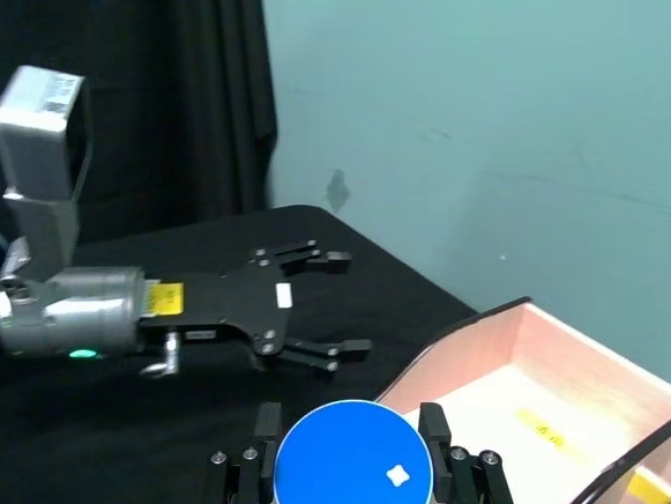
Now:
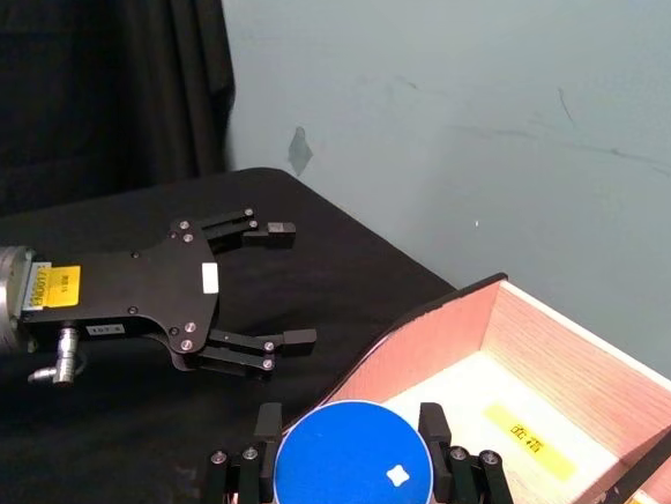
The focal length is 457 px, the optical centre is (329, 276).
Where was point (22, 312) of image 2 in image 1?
[139, 318]
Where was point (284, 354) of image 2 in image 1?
[343, 359]
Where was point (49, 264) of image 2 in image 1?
[158, 280]
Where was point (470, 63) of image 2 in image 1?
[497, 118]
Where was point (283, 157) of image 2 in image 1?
[321, 196]
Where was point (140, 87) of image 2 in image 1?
[194, 132]
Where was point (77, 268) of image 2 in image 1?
[180, 285]
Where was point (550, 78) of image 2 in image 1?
[567, 133]
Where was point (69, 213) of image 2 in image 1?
[134, 243]
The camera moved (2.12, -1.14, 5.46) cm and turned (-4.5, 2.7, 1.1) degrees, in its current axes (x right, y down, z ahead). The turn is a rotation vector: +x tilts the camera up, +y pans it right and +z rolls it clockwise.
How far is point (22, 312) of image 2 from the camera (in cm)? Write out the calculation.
Match in image 1: (139, 318)
Lens distortion: small
With the camera's turn undone = (139, 318) rotated by (4.5, -2.7, -1.1) degrees = (115, 286)
Disparity in x = 115 − 22 = 93 px
Pixels from centre = 115 − 329 = -214 px
Depth = (focal length × move right − pixels from centre × move ahead) / disparity = (457 × 2.12 − (-214) × 5.46) / 93 = (968.84 − (-1168.44)) / 93 = 2137.28 / 93 = 23.0 cm
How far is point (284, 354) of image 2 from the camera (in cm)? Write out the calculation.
Match in image 1: (343, 359)
Lens distortion: small
With the camera's turn undone = (343, 359) rotated by (4.5, -2.7, -1.1) degrees = (323, 322)
Disparity in x = 323 − 284 = 39 px
Pixels from centre = 323 − 329 = -6 px
Depth = (focal length × move right − pixels from centre × move ahead) / disparity = (457 × 2.12 − (-6) × 5.46) / 39 = (968.84 − (-32.76)) / 39 = 1001.6 / 39 = 25.7 cm
